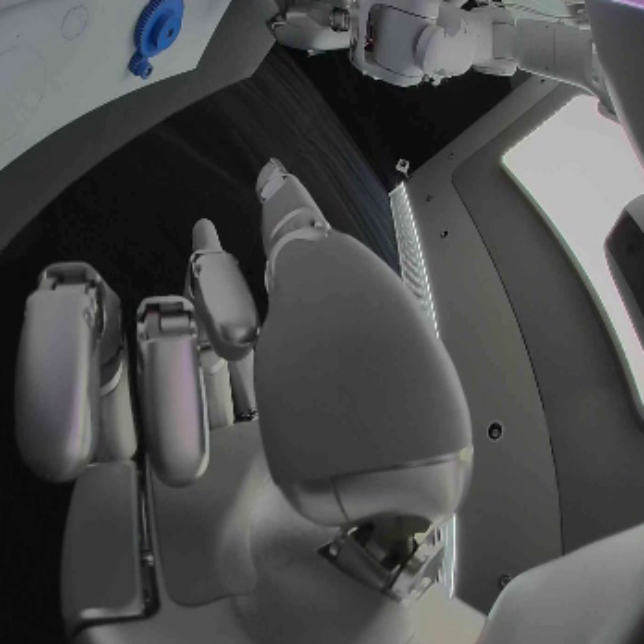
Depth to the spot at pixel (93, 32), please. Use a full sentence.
In this image, the depth of the spot at pixel (93, 32) is roughly 8 cm.
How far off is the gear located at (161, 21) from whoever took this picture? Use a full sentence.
The image puts the gear located at (161, 21) at a depth of 12 cm.
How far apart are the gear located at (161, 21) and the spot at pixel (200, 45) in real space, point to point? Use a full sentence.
The distance separating the gear located at (161, 21) and the spot at pixel (200, 45) is roughly 16 cm.
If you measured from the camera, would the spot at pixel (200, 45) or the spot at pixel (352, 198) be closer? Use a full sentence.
Out of the spot at pixel (200, 45) and the spot at pixel (352, 198), closest to the camera is the spot at pixel (200, 45).
